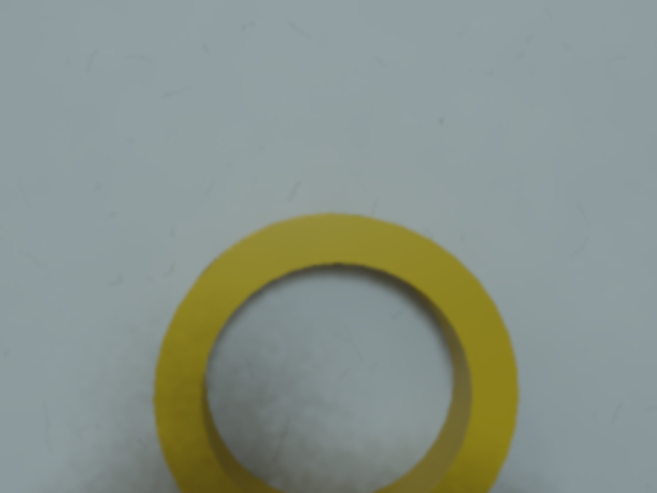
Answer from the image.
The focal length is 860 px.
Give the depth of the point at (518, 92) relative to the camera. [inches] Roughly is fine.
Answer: Approximately 10 inches.
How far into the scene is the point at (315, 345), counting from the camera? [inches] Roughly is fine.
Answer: Roughly 10 inches from the viewpoint.
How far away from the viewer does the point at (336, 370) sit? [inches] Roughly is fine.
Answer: 10 inches, roughly.
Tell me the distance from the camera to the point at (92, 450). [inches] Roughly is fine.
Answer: It's 10 inches away.
